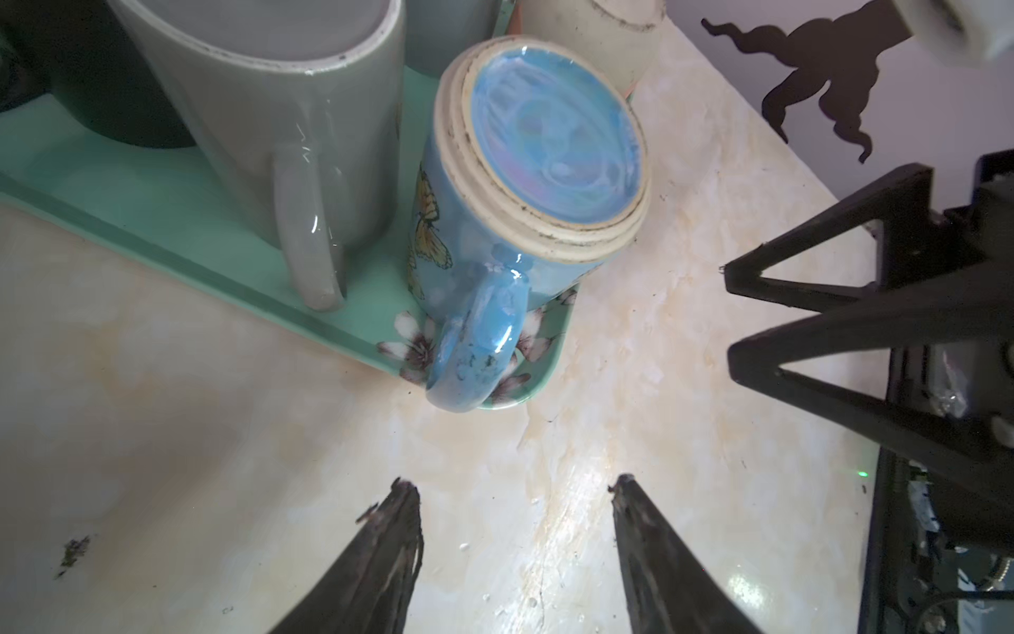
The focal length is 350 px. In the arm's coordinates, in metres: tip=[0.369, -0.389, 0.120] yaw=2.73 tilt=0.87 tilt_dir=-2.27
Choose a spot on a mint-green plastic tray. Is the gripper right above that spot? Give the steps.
Mint-green plastic tray: pixel (146, 201)
Going straight down, the gripper lands at: (445, 475)
Offset right in the image ≈ -0.154 m
Offset up in the image ≈ 0.117 m
Image right, in the arm's axes = (cos(yaw), sin(yaw)) = (cos(2.73), sin(2.73)) = (-0.916, 0.400)
Image up, in the arm's axes = (-sin(yaw), cos(yaw)) = (-0.400, -0.916)
Move = offset right · image right + offset up · image up = -0.154 · (-0.916, 0.400) + 0.117 · (-0.400, -0.916) = (0.094, -0.169) m
Goal = tip + move = (0.369, -0.389) + (0.094, -0.169) = (0.463, -0.558) m
Length of the move = √(0.094² + (-0.169)²) = 0.193 m
Lined up (within 0.02 m)? 0.193 ≥ 0.02, so no
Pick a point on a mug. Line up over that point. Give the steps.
Mug: pixel (533, 186)
Going straight down, the gripper lands at: (445, 475)
Offset right in the image ≈ 0.003 m
Offset up in the image ≈ 0.084 m
Image right, in the arm's axes = (cos(yaw), sin(yaw)) = (cos(2.73), sin(2.73)) = (-0.916, 0.400)
Image up, in the arm's axes = (-sin(yaw), cos(yaw)) = (-0.400, -0.916)
Move = offset right · image right + offset up · image up = 0.003 · (-0.916, 0.400) + 0.084 · (-0.400, -0.916) = (-0.036, -0.076) m
Goal = tip + move = (0.369, -0.389) + (-0.036, -0.076) = (0.333, -0.465) m
Length of the move = √((-0.036)² + (-0.076)²) = 0.084 m
Lined up to begin with (within 0.02 m)? 0.084 ≥ 0.02, so no
